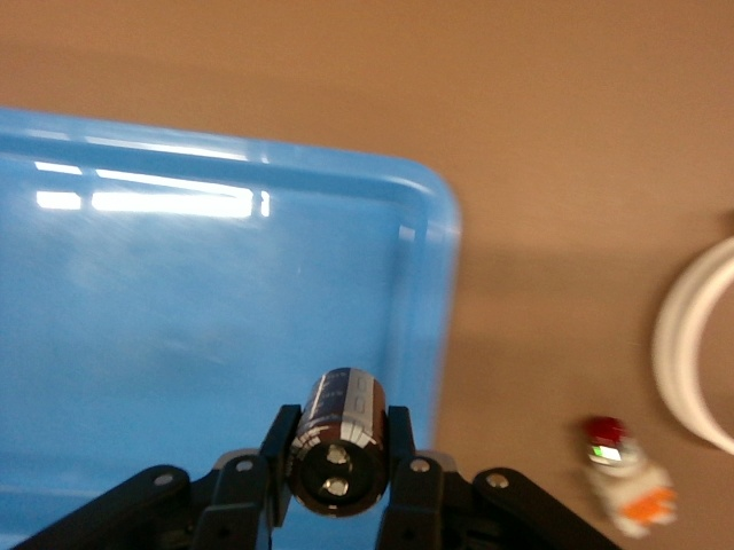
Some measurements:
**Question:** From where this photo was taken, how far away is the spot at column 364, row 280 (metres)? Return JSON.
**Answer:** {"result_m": 0.294}

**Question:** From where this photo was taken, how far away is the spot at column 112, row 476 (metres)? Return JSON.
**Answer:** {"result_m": 0.295}

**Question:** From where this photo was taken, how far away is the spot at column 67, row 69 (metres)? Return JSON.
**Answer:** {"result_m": 0.266}

